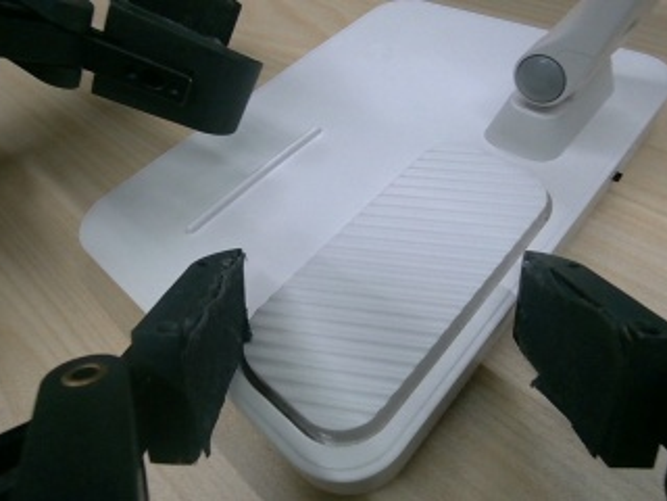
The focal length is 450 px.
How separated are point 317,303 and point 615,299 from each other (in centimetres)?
6.2

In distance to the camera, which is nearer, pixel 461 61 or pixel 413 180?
pixel 413 180

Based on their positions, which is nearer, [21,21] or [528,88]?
[21,21]

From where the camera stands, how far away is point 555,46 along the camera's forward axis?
109 millimetres

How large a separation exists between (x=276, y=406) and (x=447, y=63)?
130 millimetres

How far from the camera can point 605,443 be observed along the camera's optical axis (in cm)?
6.5

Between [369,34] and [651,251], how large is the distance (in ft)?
0.42

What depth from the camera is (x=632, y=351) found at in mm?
60

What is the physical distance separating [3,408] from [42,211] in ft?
0.24

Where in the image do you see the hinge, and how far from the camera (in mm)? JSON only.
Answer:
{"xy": [555, 80], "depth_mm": 112}

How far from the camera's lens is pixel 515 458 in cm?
10.0

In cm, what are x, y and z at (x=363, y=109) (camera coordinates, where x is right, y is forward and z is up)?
(1.0, 15.4, 4.8)

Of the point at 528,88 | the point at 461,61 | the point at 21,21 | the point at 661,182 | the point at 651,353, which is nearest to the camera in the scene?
the point at 651,353

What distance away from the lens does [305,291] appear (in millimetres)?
111

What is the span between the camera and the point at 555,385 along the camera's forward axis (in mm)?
78

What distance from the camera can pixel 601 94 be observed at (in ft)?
0.45

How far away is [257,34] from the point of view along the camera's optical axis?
22.0cm

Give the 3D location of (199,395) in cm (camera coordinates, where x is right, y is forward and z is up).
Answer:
(-2.0, 6.8, -2.2)
